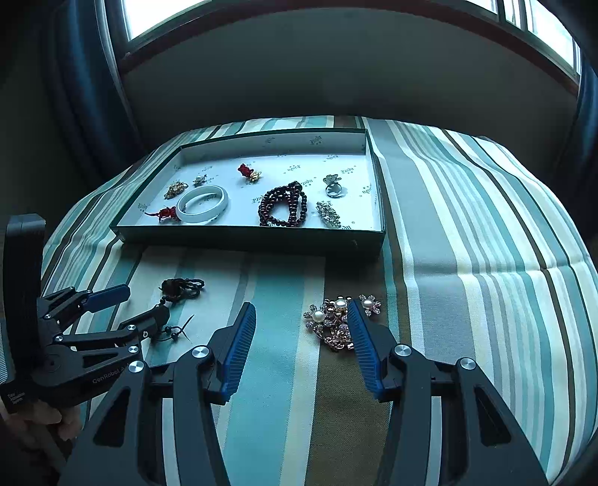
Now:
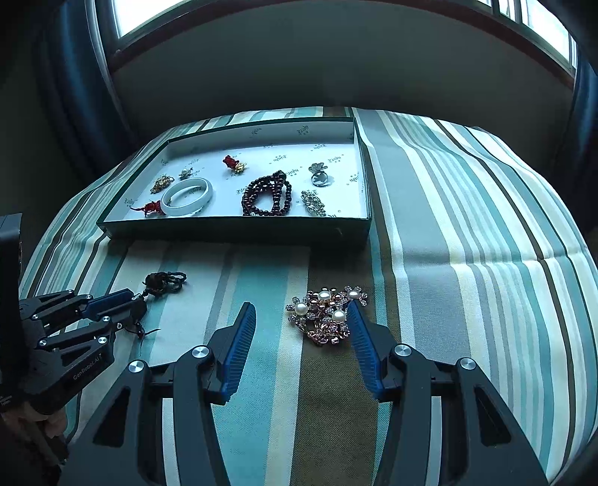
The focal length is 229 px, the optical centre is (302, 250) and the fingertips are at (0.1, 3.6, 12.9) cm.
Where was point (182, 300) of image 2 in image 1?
[199, 306]
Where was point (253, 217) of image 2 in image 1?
[270, 227]
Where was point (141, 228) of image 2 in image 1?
[155, 234]
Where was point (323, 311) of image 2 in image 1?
[339, 319]
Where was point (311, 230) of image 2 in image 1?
[327, 241]
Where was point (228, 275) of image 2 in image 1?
[246, 283]
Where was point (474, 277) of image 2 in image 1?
[479, 287]
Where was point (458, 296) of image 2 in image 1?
[465, 305]
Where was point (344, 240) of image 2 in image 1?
[358, 251]
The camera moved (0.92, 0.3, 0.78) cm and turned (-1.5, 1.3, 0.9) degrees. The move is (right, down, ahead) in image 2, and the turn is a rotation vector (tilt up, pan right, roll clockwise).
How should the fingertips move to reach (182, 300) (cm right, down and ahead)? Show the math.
In image 1: (199, 306)
Lens distortion: too large to triangulate
Depth ≈ 17.5 cm
Right of the camera ≈ -10.3 cm
Down from the camera ≈ 4.3 cm
Offset = (right, down, depth) - fingertips = (-10.3, 4.3, 17.5) - (0.1, 3.6, 12.9) = (-10.4, 0.7, 4.6) cm
Between the fingers? no
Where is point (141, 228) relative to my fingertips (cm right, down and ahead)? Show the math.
In image 1: (155, 234)
Lens distortion: too large to triangulate
Depth ≈ 20.5 cm
Right of the camera ≈ -17.6 cm
Down from the camera ≈ -2.3 cm
Offset = (right, down, depth) - fingertips = (-17.6, -2.3, 20.5) - (0.1, 3.6, 12.9) = (-17.7, -5.9, 7.6) cm
Between the fingers? no
